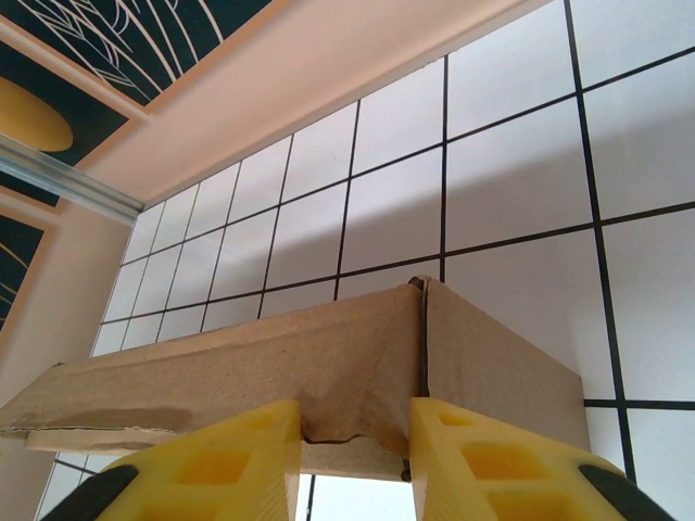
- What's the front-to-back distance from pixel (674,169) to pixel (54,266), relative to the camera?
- about 46.6 cm
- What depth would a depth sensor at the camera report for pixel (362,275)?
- about 35.2 cm
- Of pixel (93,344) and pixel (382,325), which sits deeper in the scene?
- pixel (93,344)
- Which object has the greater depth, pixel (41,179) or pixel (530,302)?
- pixel (41,179)
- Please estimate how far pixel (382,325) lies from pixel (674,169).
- about 22.2 cm
